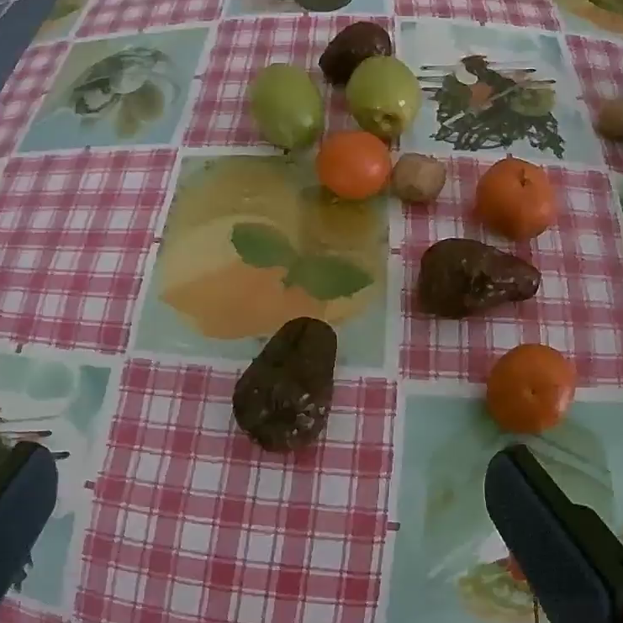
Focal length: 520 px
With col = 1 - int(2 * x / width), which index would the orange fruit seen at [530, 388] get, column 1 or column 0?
column 0

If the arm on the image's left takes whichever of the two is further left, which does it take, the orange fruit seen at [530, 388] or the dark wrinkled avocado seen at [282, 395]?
the dark wrinkled avocado

